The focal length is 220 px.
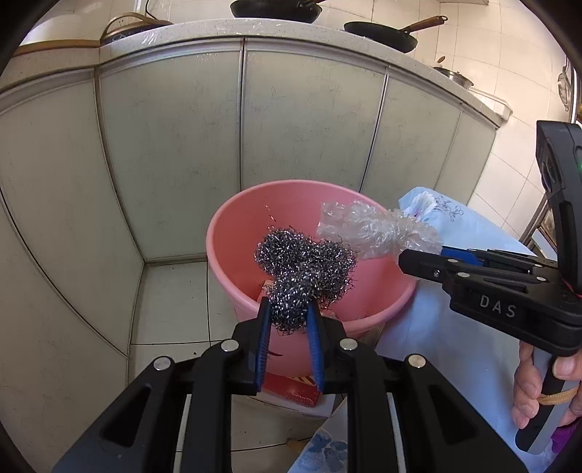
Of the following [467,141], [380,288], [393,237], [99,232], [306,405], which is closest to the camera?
[393,237]

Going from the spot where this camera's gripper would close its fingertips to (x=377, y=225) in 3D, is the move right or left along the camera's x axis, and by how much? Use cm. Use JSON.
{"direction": "right", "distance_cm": 6.4}

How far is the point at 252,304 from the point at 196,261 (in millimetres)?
706

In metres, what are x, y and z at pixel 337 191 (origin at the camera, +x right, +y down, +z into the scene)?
(0.068, -0.079, 0.304)

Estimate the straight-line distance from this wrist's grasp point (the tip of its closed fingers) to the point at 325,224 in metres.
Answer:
0.064

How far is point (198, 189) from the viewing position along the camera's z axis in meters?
0.583

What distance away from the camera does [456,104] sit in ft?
1.729

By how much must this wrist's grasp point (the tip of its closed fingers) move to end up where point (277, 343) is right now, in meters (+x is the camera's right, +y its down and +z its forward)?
(-0.011, 0.057, 0.070)

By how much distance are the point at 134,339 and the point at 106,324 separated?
0.185 metres

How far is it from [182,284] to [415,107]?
98.7cm

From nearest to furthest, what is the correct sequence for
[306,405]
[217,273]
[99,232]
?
[217,273]
[306,405]
[99,232]

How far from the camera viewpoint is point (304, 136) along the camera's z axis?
0.556 m

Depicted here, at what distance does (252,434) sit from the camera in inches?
16.18

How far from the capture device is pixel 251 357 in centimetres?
7.3

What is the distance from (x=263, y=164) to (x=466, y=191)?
1.041 meters

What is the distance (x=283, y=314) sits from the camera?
11.8 centimetres

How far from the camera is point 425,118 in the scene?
56.5cm

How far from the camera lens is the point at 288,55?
1.272 ft

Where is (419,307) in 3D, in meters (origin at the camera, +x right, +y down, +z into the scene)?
(0.120, 0.056, 0.176)

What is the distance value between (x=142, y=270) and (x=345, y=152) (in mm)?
798

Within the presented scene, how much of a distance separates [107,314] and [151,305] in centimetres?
23.3

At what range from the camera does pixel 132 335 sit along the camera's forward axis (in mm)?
543

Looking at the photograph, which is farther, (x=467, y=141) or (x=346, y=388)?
(x=467, y=141)

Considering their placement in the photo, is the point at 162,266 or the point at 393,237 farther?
the point at 162,266

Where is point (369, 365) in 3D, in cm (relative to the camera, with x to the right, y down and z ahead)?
(2.7, 4.0, 6.4)

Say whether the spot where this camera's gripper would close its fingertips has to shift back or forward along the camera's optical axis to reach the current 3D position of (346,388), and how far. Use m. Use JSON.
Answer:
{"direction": "back", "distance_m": 0.066}

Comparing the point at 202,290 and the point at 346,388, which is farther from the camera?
the point at 202,290
